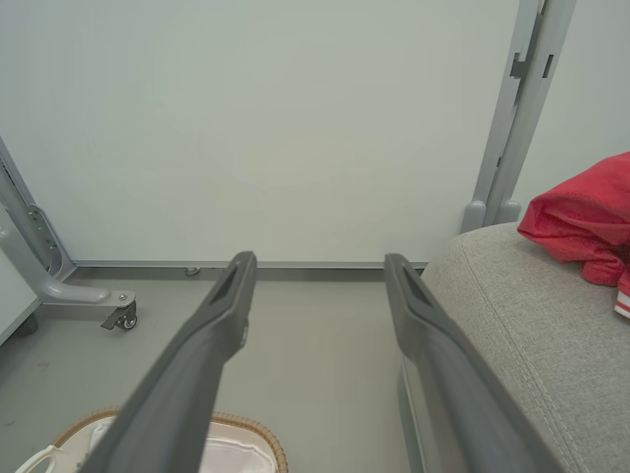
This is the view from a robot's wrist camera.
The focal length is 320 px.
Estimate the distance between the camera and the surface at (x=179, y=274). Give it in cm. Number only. 86.6
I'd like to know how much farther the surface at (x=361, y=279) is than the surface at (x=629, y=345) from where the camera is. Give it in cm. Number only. 59.6
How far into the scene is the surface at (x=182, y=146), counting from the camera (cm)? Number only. 62.1
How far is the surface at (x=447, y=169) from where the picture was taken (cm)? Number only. 62.9
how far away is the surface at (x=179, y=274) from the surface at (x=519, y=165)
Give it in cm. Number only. 83.8
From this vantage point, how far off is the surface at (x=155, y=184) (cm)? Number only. 67.0
